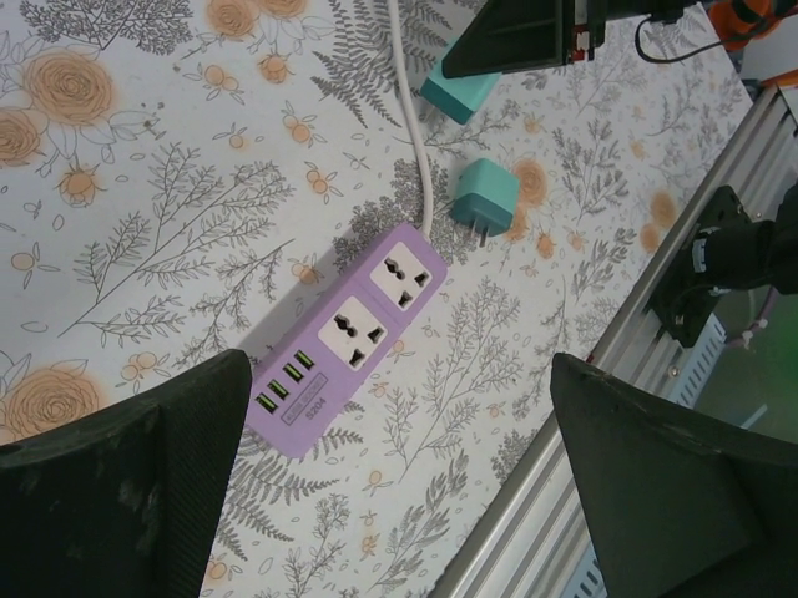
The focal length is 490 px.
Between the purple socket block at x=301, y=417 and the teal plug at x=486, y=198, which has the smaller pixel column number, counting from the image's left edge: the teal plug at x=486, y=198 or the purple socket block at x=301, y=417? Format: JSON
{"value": "the purple socket block"}

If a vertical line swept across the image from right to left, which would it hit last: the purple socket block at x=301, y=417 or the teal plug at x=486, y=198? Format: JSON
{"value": "the purple socket block"}

